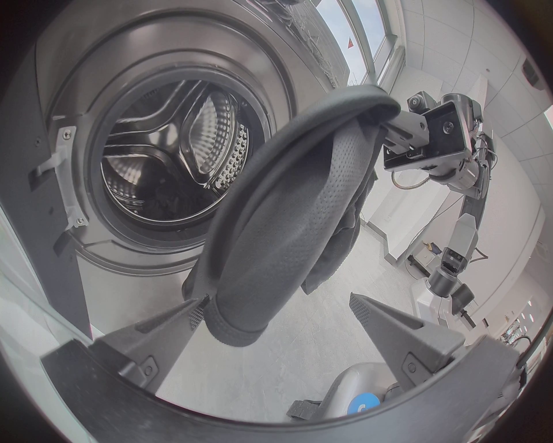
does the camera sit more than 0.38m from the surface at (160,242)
No
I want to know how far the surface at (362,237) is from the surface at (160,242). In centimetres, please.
206.7cm
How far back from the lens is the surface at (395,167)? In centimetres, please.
14.6cm
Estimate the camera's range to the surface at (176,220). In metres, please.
0.319m
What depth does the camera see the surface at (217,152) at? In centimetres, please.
51.7cm
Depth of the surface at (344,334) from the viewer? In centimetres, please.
57.2cm
